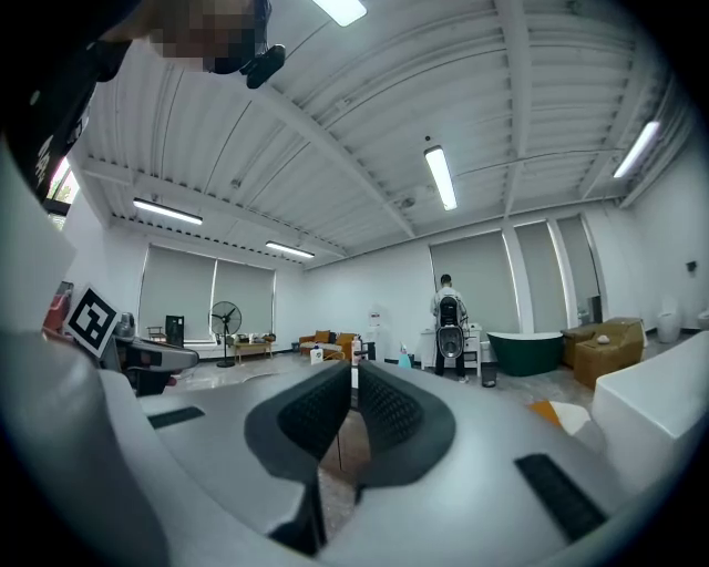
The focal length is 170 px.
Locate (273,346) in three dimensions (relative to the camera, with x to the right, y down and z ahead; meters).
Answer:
(-2.294, 1.836, 4.178)

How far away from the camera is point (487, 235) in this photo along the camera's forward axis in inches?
106.74

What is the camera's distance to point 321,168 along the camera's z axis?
178.4cm

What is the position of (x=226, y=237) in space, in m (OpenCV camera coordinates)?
(-2.945, -0.972, 3.187)

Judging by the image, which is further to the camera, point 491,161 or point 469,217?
point 469,217

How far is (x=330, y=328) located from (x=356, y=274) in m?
1.654

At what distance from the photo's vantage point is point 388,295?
367.7 centimetres

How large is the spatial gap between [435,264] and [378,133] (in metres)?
2.654

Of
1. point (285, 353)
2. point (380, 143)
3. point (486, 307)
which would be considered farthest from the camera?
point (285, 353)

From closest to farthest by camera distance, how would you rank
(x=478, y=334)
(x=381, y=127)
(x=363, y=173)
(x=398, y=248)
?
(x=381, y=127)
(x=363, y=173)
(x=478, y=334)
(x=398, y=248)

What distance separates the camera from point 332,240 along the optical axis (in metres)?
3.825

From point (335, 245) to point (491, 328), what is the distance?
378.7 cm

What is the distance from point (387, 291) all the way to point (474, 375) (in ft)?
7.714

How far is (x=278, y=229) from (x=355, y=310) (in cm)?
253.1

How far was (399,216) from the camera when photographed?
102.26 inches

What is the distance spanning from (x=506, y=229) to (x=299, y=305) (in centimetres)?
559.7

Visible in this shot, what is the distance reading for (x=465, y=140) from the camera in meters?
1.287

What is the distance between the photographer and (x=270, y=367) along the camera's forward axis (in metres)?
3.030

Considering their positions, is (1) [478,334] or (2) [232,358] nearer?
(1) [478,334]

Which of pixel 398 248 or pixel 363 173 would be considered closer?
pixel 363 173

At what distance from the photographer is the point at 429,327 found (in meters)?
3.042

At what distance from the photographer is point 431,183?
80.04 inches

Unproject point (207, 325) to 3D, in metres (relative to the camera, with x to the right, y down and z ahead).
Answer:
(-3.547, 1.080, 3.150)
